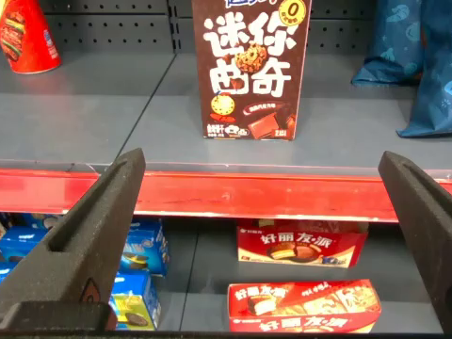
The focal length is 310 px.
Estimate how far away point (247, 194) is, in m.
0.276
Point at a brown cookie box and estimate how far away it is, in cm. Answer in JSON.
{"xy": [251, 66], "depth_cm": 26.2}
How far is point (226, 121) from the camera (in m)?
0.297
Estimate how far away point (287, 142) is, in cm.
30.3
